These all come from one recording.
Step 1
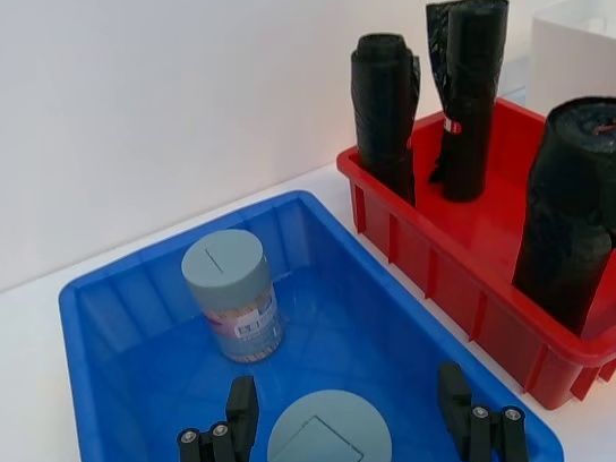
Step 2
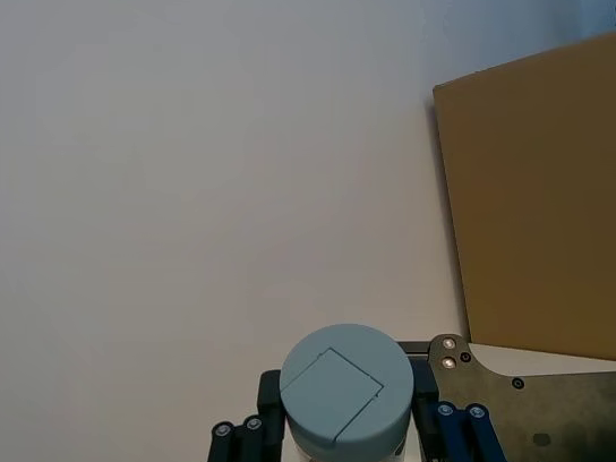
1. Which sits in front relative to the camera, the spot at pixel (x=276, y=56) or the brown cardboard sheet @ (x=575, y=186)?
spot at pixel (x=276, y=56)
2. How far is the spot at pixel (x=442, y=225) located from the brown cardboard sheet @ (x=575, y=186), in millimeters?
241
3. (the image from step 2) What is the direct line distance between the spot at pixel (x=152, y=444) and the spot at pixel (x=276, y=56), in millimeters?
483
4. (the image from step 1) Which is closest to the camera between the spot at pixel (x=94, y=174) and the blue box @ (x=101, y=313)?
blue box @ (x=101, y=313)
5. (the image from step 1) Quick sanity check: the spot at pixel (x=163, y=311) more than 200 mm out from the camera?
Yes.
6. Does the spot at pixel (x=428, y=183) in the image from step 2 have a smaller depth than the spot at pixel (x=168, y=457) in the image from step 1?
No.
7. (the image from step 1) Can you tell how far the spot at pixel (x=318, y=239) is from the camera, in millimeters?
323
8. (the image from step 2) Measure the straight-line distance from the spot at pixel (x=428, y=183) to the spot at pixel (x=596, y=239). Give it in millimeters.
295
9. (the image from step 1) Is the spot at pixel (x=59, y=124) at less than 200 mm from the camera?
No.
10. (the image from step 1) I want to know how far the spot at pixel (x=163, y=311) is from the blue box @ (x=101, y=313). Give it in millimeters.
41
